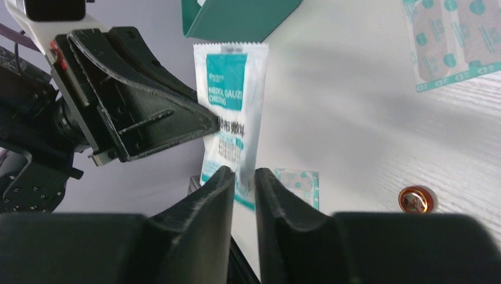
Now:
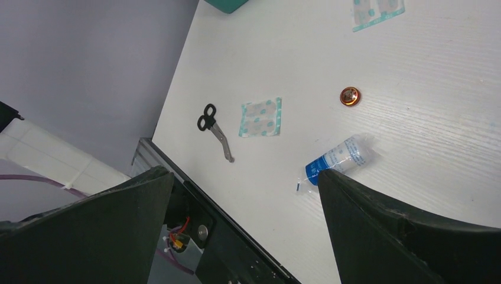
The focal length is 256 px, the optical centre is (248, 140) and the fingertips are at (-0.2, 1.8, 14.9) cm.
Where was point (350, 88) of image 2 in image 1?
[413, 190]
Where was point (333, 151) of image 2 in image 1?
out of view
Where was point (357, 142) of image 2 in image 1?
out of view
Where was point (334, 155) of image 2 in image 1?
out of view
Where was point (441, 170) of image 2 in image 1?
out of view
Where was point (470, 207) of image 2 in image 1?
out of view
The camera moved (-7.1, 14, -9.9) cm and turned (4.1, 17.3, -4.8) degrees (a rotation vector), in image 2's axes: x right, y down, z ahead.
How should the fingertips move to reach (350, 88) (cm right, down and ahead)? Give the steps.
Match in image 1: (413, 190)
Lens distortion: small
Without the rotation = (413, 190) rotated by (-4.1, -17.3, 4.8) degrees = (316, 211)
Shift in y = 211 - 88 = 123 px
Pixels from centre = 211 - 140 = 71 px
Depth = (focal length · move down - pixels from centre · move ahead) / shift = (256 · 14 - 71 · (-9.9)) / 123 = (3584 - (-702.9)) / 123 = 4286.9 / 123 = 34.9 cm
Right of the camera = (x - centre x) · depth / focal length = (350 - 248) · 34.9 / 256 = 13.9 cm
Down from the camera = (y - centre y) · depth / focal length = (88 - 140) · 34.9 / 256 = -7.1 cm
Offset = (right, down, depth) - fingertips = (13.9, -7.1, 34.9) - (-0.2, 1.8, 14.9) = (14.1, -8.9, 20.0) cm
Is that point where the fingertips would close? no
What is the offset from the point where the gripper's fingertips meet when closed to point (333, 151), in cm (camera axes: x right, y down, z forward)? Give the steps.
Match in image 1: out of view, so can't triangulate
Estimated depth ≈ 33.1 cm
Right of the camera = (x - centre x) · depth / focal length = (333 - 248) · 33.1 / 256 = 11.0 cm
Down from the camera = (y - centre y) · depth / focal length = (151 - 140) · 33.1 / 256 = 1.4 cm
Offset = (right, down, depth) - fingertips = (11.0, 1.4, 33.1) - (-0.2, 1.8, 14.9) = (11.2, -0.4, 18.2) cm
Is that point where the fingertips would close? no
